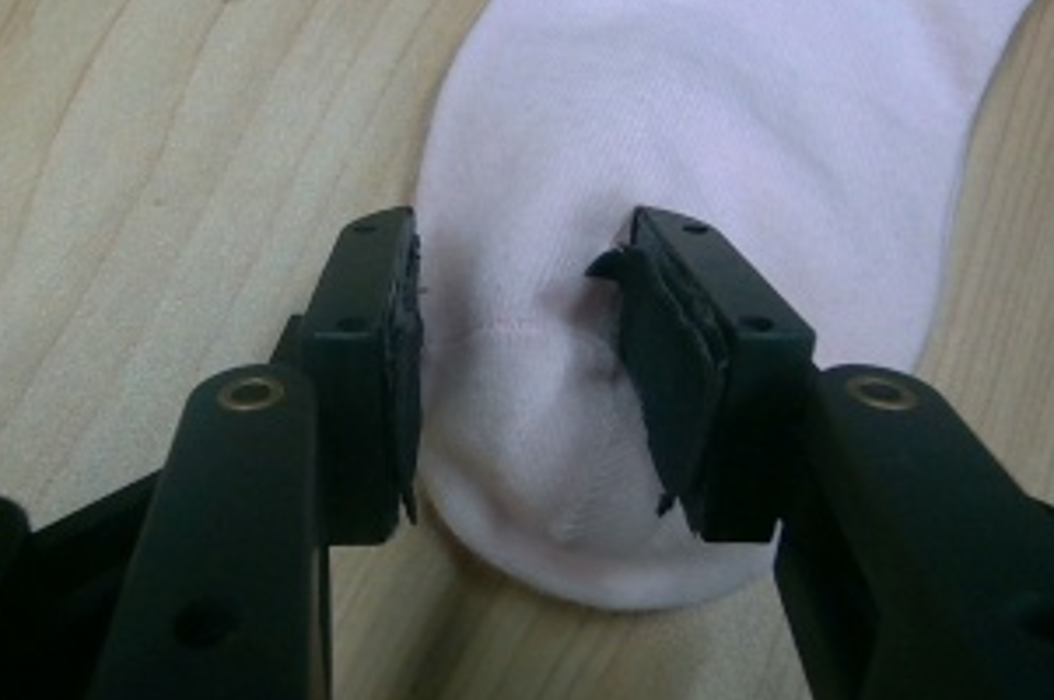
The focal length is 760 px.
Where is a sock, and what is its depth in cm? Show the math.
Position in the image: (730, 54)
Endpoints: (454, 71), (941, 276)
Size in pixels = sqrt((941 - 454)**2 + (276 - 71)**2) = 528 px
Physical size ~ 8.0 cm
Distance = focal length * physical size / size in pixels = 760 * 8.0 / 528 = 11.5 cm
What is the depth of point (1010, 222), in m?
0.12
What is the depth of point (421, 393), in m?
0.10
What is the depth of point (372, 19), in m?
0.13
